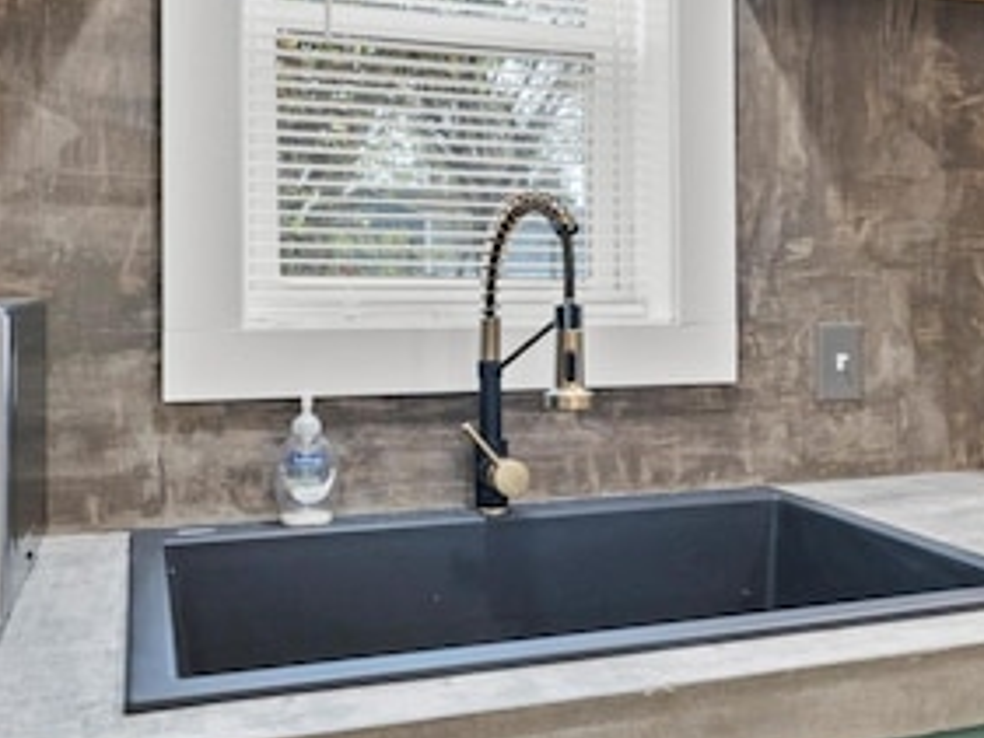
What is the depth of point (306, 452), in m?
1.525
